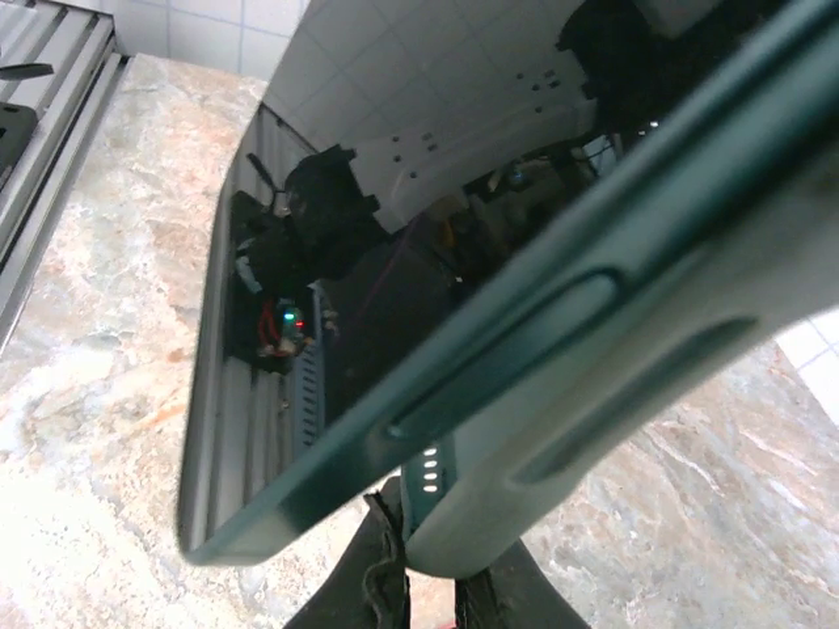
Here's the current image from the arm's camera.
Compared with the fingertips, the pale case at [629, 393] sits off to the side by 2.0 cm to the right.
